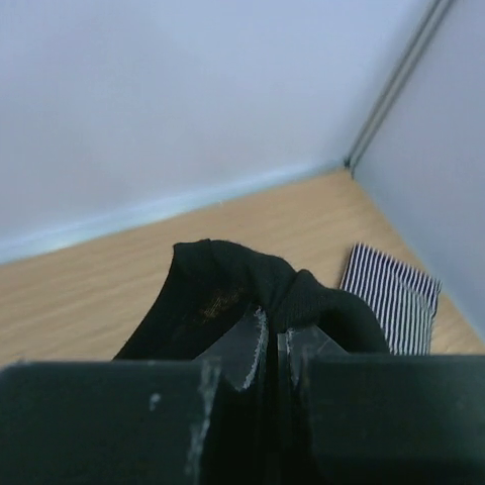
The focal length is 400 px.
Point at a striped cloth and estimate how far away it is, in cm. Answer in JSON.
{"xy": [400, 292], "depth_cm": 76.5}
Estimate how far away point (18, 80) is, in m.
0.44
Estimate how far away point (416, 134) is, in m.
0.83
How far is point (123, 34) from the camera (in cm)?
45.9
